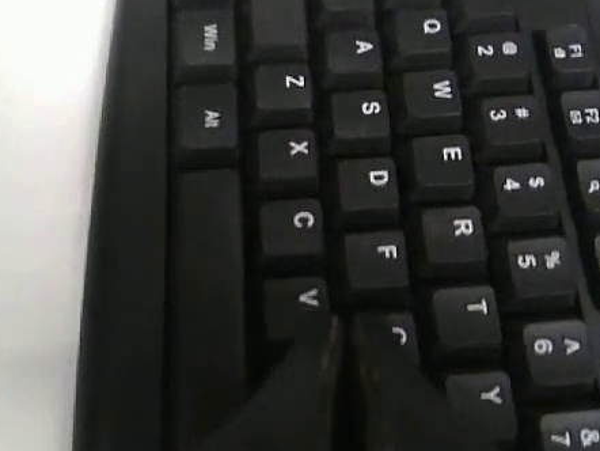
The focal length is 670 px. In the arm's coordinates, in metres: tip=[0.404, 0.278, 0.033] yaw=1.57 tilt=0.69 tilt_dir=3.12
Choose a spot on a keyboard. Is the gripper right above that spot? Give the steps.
Keyboard: pixel (372, 120)
Where the gripper would land: (338, 404)
Error right in the image: about 0.008 m
Error up in the image: about 0.069 m
Image right, in the arm's axes = (cos(yaw), sin(yaw)) = (cos(1.57), sin(1.57)) = (0.001, 1.000)
Image up, in the arm's axes = (-sin(yaw), cos(yaw)) = (-1.000, 0.001)
Move = error right * image right + error up * image up = 0.008 * (0.001, 1.000) + 0.069 * (-1.000, 0.001) = (-0.069, 0.008) m
Goal = tip + move = (0.404, 0.278) + (-0.069, 0.008) = (0.335, 0.286) m
Distance to move = sqrt((-0.069)^2 + 0.008^2) = 0.069 m
Lined up (within 0.02 m)? 0.069 >= 0.02, so no
